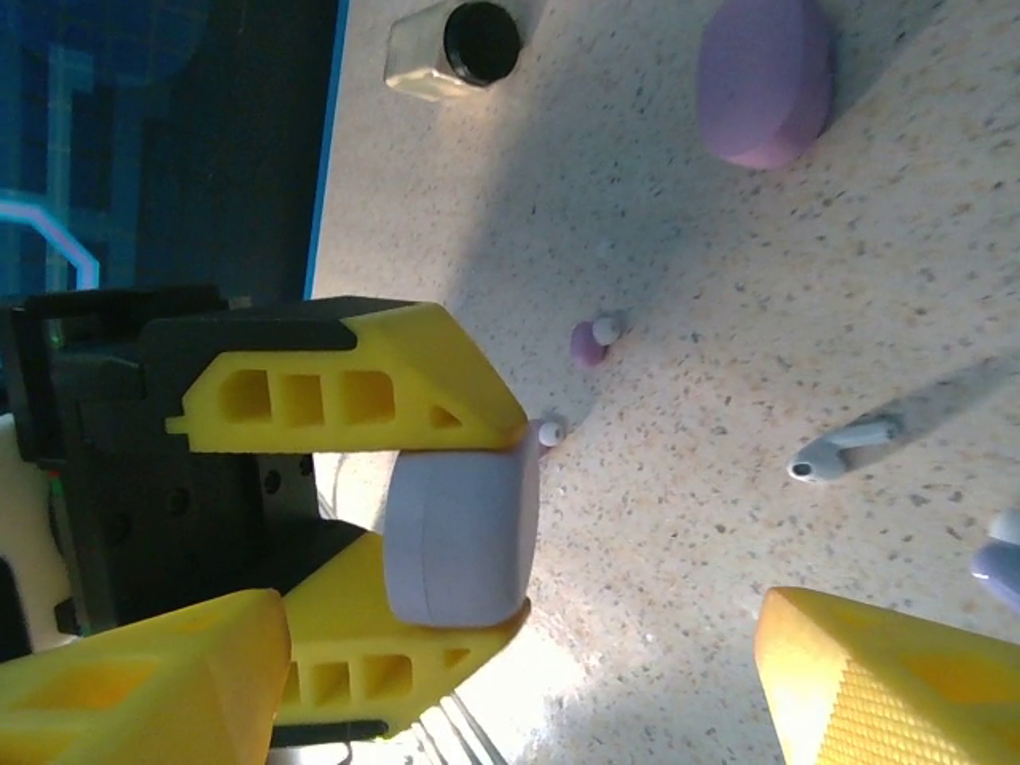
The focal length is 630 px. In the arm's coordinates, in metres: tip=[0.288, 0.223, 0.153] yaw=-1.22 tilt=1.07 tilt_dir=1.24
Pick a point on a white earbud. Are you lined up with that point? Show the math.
White earbud: at (819, 462)
Going straight down, the gripper lands at: (938, 544)
Offset right in the image ≈ -0.026 m
Offset up in the image ≈ 0.022 m
Image right, in the arm's axes = (cos(yaw), sin(yaw)) = (cos(-1.22), sin(-1.22)) = (0.344, -0.939)
Image up, in the arm's axes = (-sin(yaw), cos(yaw)) = (0.939, 0.344)
Move = offset right × image right + offset up × image up = -0.026 × (0.344, -0.939) + 0.022 × (0.939, 0.344) = (0.012, 0.032) m
Goal = tip + move = (0.288, 0.223) + (0.012, 0.032) = (0.300, 0.255) m
Length of the move = √(0.012² + 0.032²) = 0.034 m
Lined up (within 0.02 m)? 0.034 ≥ 0.02, so no
